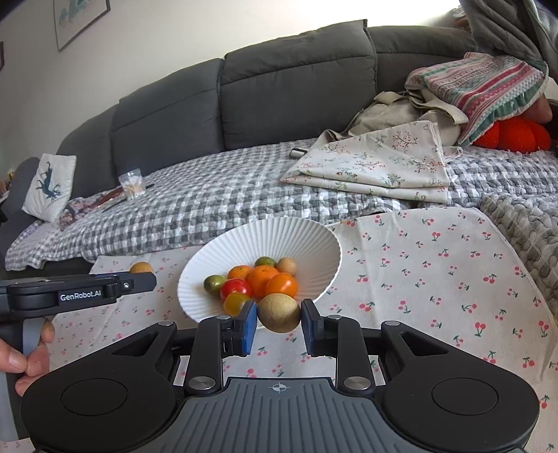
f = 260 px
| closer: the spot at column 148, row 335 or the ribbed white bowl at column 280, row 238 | spot at column 148, row 335 |
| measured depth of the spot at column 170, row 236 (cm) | 48.9 |
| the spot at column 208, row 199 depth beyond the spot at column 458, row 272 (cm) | 25.2 |
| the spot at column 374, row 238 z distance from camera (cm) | 36.5 |
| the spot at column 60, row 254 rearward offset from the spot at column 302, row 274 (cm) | 28.0 |
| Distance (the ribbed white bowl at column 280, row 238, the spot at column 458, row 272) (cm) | 25.1 |
